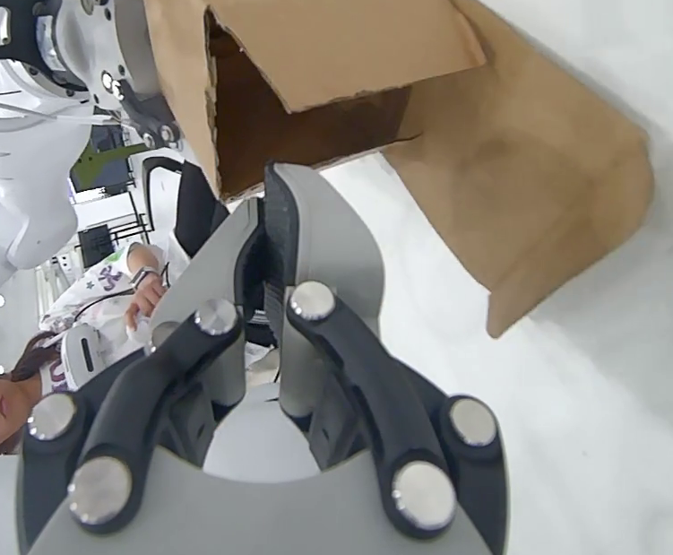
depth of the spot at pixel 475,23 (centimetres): 12
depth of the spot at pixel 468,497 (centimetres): 7
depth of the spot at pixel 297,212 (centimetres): 10
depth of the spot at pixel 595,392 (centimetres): 14
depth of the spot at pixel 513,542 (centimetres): 23
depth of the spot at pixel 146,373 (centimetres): 7
